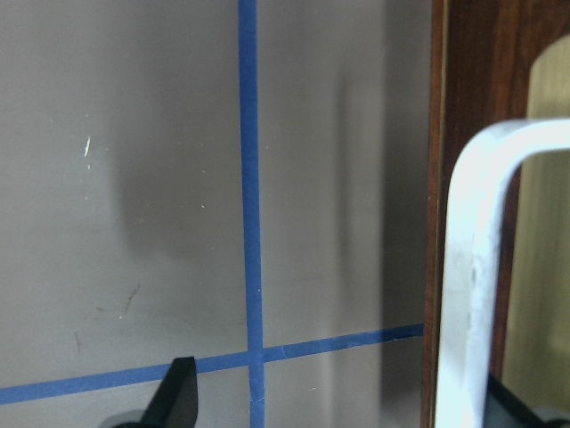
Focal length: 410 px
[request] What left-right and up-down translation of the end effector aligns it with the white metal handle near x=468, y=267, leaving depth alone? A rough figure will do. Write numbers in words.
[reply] right: four centimetres, up: five centimetres
